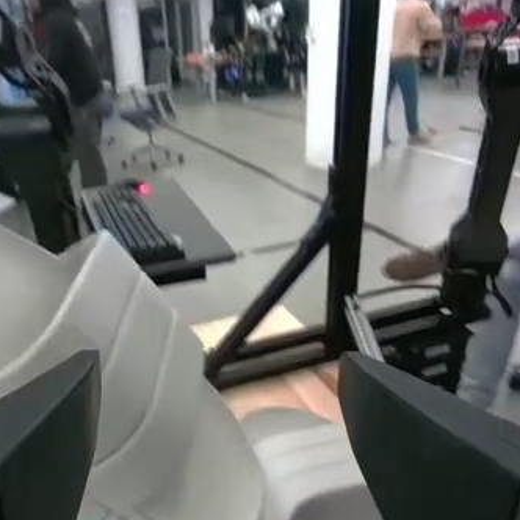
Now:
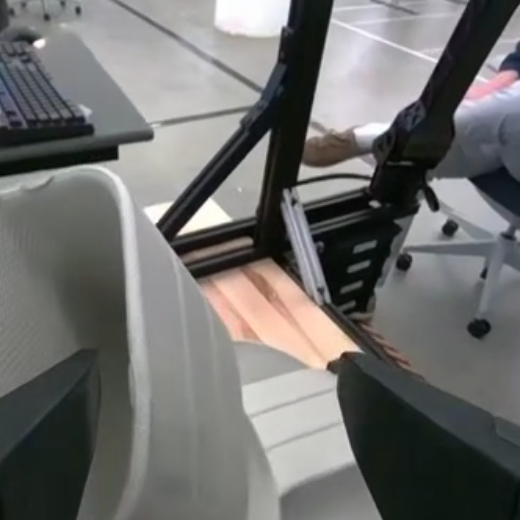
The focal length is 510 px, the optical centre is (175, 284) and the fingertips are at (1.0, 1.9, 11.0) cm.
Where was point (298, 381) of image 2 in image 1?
[326, 431]
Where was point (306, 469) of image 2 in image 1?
[319, 488]
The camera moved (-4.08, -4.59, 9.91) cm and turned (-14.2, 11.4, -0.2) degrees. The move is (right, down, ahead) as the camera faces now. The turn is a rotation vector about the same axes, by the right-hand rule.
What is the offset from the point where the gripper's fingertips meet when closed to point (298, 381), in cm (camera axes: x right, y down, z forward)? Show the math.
In image 1: (326, 431)
Lens distortion: small
With the camera's turn undone = (326, 431) rotated by (14.2, -11.4, 0.2) degrees = (216, 298)
Disparity in y = 298 − 381 = -83 px
Pixels from centre = 298 − 284 = 14 px
Depth = (focal length × move down − pixels from centre × move ahead) / disparity = (510 × (-4.59) − 14 × 9.91) / (-83) = (-2340.9 − 138.74) / (-83) = -2479.64 / (-83) = 29.9 cm
Right of the camera = (x − centre x) × depth / focal length = (298 − 175) × 29.9 / 510 = 7.2 cm
Down from the camera = (y − centre y) × depth / focal length = (381 − 284) × 29.9 / 510 = 5.7 cm
Offset = (right, down, depth) − fingertips = (7.2, 5.7, 29.9) − (1.0, 1.9, 11.0) = (6.2, 3.8, 18.9) cm
Would closing now pinch that exact spot? no
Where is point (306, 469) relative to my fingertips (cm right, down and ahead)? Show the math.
In image 1: (319, 488)
Lens distortion: small
With the camera's turn undone = (319, 488) rotated by (14.2, -11.4, 0.2) degrees = (208, 348)
Disparity in y = 348 − 469 = -121 px
Pixels from centre = 348 − 284 = 64 px
Depth = (focal length × move down − pixels from centre × move ahead) / disparity = (510 × (-4.59) − 64 × 9.91) / (-121) = (-2340.9 − 634.24) / (-121) = -2975.14 / (-121) = 24.6 cm
Right of the camera = (x − centre x) × depth / focal length = (306 − 175) × 24.6 / 510 = 6.3 cm
Down from the camera = (y − centre y) × depth / focal length = (469 − 284) × 24.6 / 510 = 8.9 cm
Offset = (right, down, depth) − fingertips = (6.3, 8.9, 24.6) − (1.0, 1.9, 11.0) = (5.3, 7.0, 13.6) cm
Would closing now pinch that exact spot? no
